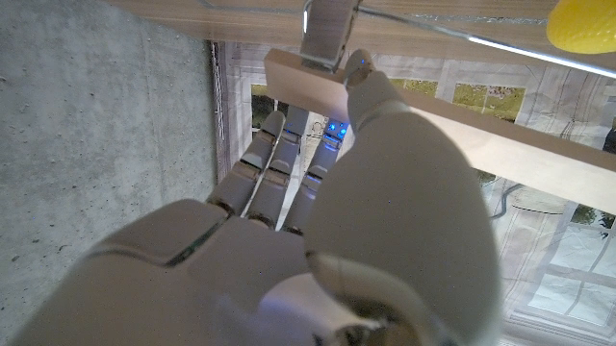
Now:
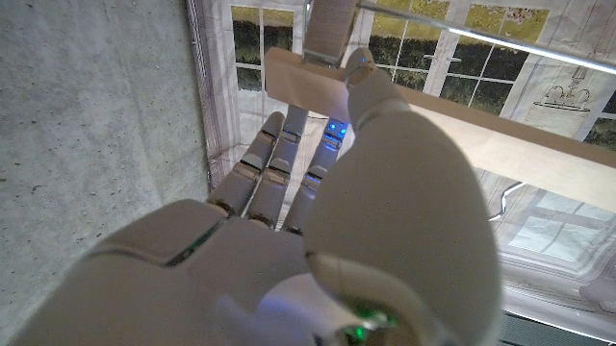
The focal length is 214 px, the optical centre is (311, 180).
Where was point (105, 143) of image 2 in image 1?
[129, 202]
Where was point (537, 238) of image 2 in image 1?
[558, 299]
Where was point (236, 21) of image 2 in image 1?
[254, 95]
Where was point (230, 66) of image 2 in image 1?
[246, 131]
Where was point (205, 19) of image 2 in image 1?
[228, 94]
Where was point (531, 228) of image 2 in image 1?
[549, 286]
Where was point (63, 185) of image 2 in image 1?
[85, 244]
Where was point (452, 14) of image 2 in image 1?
[441, 91]
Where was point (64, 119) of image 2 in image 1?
[99, 183]
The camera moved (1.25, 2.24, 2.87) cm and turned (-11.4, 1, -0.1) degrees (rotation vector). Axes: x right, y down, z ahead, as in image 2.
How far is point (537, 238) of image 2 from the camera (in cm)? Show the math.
Match in image 1: (558, 299)
Lens distortion: small, but non-square pixels can throw off triangulation
Estimated depth ≈ 63.6 cm
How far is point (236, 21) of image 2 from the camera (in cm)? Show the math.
Match in image 1: (254, 95)
Lens distortion: small, but non-square pixels can throw off triangulation
Estimated depth ≈ 55.8 cm
